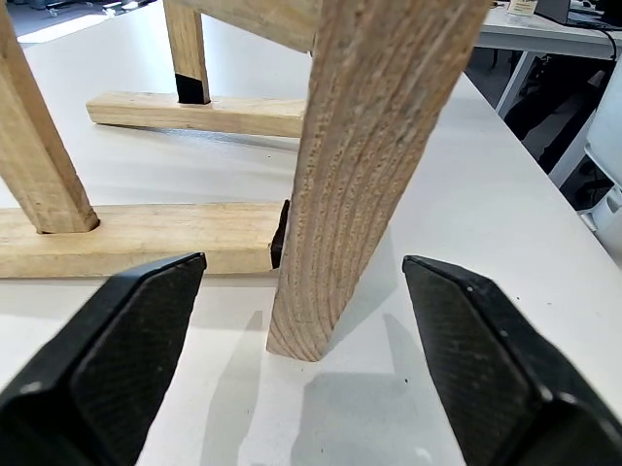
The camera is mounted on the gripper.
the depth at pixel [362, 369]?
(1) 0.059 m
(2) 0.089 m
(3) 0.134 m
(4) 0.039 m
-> (3) 0.134 m
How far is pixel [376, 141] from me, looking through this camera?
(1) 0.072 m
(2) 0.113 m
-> (1) 0.072 m
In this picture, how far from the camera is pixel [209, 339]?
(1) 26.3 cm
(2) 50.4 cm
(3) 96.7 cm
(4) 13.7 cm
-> (4) 13.7 cm
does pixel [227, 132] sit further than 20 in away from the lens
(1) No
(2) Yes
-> (1) No
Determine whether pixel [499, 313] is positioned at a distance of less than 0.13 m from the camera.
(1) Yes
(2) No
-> (1) Yes
